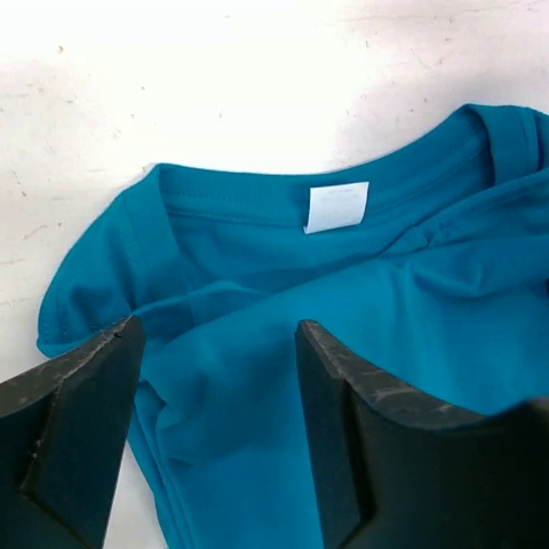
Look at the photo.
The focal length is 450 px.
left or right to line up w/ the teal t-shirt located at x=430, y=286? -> right
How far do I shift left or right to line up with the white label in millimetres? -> right: 50
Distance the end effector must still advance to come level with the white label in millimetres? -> 63
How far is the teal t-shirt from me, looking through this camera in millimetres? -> 185
